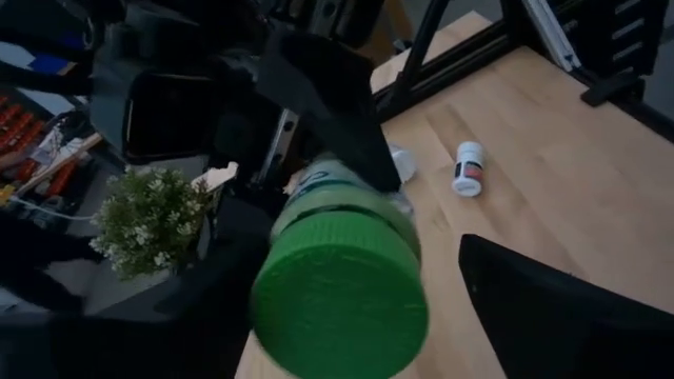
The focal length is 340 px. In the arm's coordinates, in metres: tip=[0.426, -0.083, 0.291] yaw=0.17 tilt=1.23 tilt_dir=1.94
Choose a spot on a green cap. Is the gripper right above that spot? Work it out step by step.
Green cap: pixel (339, 308)
Going straight down, the gripper lands at: (370, 252)
Error right in the image ≈ -0.002 m
Error up in the image ≈ -0.028 m
Image right, in the arm's axes = (cos(yaw), sin(yaw)) = (cos(0.17), sin(0.17)) = (0.986, 0.169)
Image up, in the arm's axes = (-sin(yaw), cos(yaw)) = (-0.169, 0.986)
Move = error right × image right + error up × image up = -0.002 × (0.986, 0.169) + (-0.028) × (-0.169, 0.986) = (0.003, -0.028) m
New position = tip + move = (0.426, -0.083) + (0.003, -0.028) = (0.429, -0.111) m
Distance to move = √(0.003² + (-0.028)²) = 0.028 m
Lined up (within 0.02 m)? 0.028 ≥ 0.02, so no
